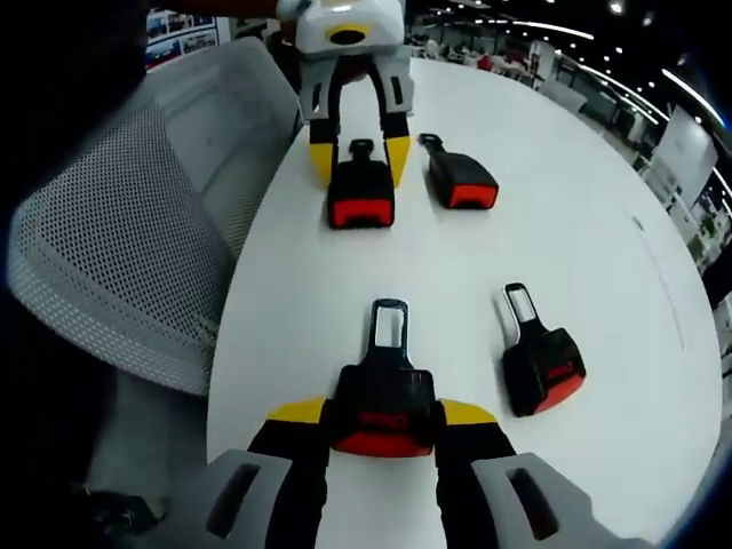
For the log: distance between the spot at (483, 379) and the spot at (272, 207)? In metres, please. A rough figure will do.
about 0.22 m
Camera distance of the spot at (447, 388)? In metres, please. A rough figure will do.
about 0.13 m
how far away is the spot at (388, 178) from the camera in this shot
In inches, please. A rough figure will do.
about 7 in
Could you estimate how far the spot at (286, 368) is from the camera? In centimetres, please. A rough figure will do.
about 14 cm
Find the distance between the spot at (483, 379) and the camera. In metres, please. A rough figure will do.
about 0.13 m
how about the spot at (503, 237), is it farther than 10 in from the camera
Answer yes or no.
no
